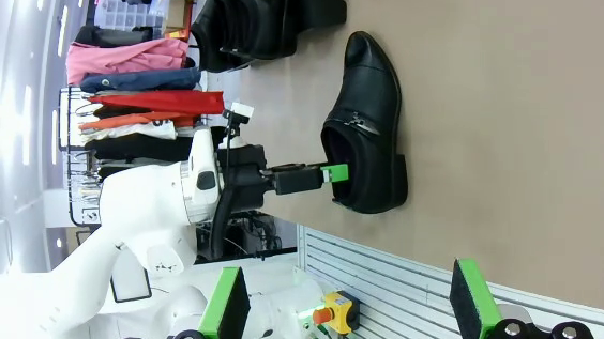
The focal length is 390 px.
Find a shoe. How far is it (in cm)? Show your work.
Pixel: (360, 126)
Opposite edges: (355, 32), (368, 213)
Span in pixels = √((368 − 355)² + (213 − 32)²) = 181 px
Actual span ≈ 26.4 cm
Depth = focal length × actual span / span in pixels = 390 × 26.4 / 181 = 56.9 cm
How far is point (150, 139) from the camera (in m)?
1.904
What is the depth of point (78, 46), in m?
1.799
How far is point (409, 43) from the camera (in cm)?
52.3
